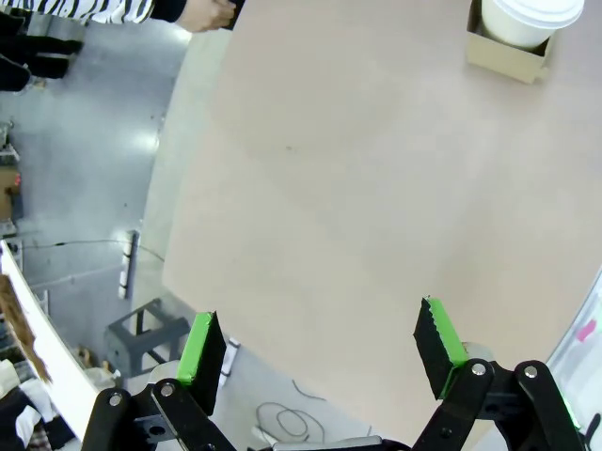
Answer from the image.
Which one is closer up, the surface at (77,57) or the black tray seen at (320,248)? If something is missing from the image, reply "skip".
skip

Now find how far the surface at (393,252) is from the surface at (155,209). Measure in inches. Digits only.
71.2

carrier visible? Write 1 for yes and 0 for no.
1

